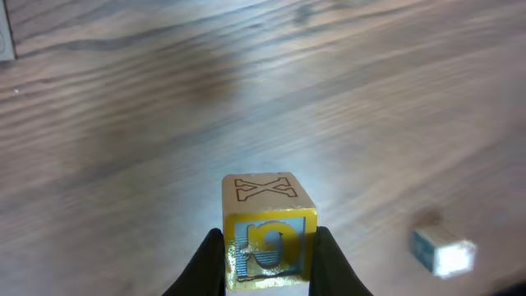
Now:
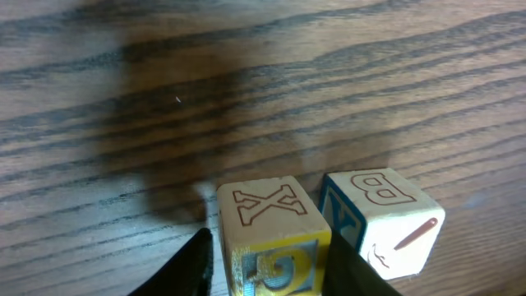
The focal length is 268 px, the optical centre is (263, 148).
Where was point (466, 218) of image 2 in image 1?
[500, 230]
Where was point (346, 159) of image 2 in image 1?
[422, 223]
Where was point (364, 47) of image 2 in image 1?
[420, 184]
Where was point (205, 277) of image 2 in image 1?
on the gripper
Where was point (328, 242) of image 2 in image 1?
on the gripper
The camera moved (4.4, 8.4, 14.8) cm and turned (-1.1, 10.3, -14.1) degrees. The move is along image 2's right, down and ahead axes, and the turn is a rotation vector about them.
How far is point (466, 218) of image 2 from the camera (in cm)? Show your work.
Same point in image 1: (500, 230)
Lens distortion: small
Corrected for the turn = (500, 230) rotated by (1.1, -10.3, 14.1) degrees = (403, 258)
Disparity in x = 403 - 466 = -63 px
Pixels from centre = 403 - 263 = 140 px
Depth = (focal length * move right - pixels from centre * move ahead) / disparity = (268 * 4.4 - 140 * 14.8) / (-63) = (1179.2 - 2072) / (-63) = -892.8 / (-63) = 14.2 cm
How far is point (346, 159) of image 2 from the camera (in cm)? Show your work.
Same point in image 1: (422, 223)
Lens distortion: small
Corrected for the turn = (422, 223) rotated by (1.1, -10.3, 14.1) degrees = (342, 240)
Disparity in y = 240 - 159 = 81 px
Pixels from centre = 240 - 148 = 92 px
Depth = (focal length * move down - pixels from centre * move ahead) / disparity = (268 * 8.4 - 92 * 14.8) / 81 = (2251.2 - 1361.6) / 81 = 889.6 / 81 = 11.0 cm
